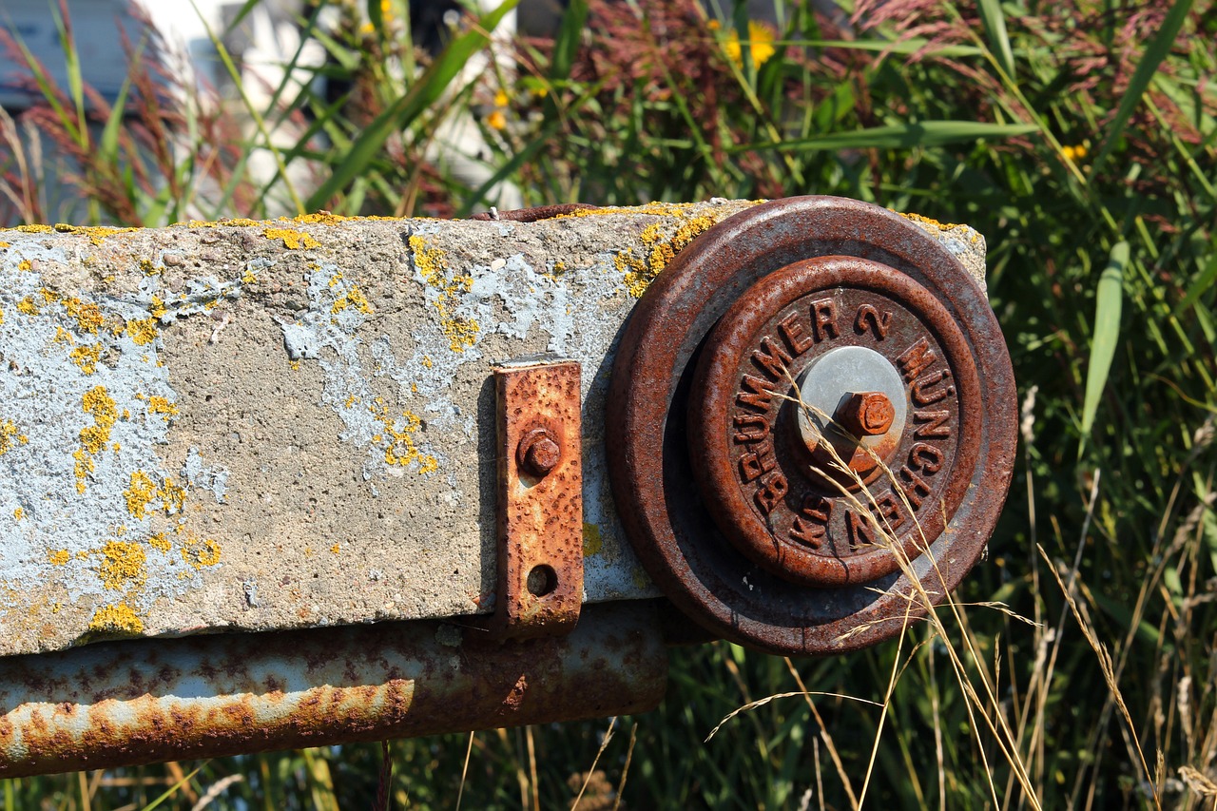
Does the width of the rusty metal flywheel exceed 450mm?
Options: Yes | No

No

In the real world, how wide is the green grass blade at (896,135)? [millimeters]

13mm

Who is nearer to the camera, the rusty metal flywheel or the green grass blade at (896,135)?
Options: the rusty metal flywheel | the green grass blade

the rusty metal flywheel

